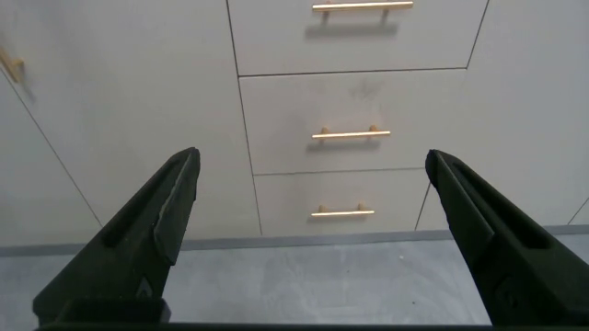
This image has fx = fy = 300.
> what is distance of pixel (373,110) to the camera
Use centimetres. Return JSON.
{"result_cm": 58.6}
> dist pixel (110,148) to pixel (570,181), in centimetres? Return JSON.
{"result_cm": 106.5}
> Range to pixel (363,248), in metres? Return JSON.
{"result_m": 0.827}
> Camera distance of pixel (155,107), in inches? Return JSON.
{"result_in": 22.3}
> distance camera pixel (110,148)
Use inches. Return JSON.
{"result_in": 24.7}
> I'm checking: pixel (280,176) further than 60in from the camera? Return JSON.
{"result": false}
